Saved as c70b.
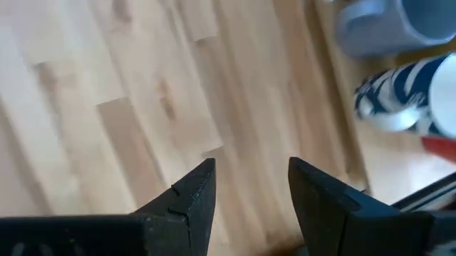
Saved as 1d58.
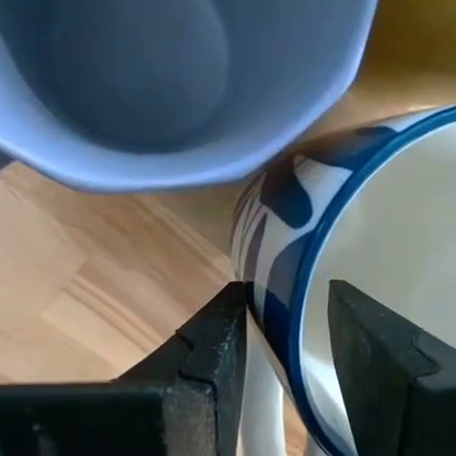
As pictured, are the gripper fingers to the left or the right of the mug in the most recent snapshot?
Right.
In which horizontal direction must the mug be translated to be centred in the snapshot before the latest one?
Left.
